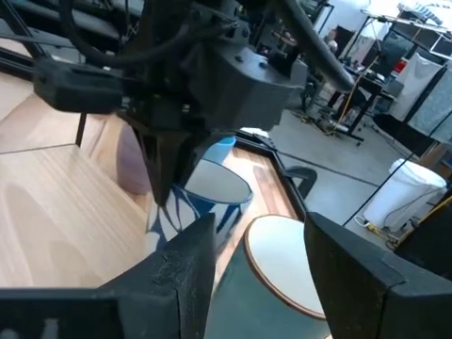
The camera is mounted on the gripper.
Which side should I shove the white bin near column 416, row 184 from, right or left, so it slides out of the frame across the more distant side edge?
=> Right
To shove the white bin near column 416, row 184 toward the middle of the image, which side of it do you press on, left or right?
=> Right
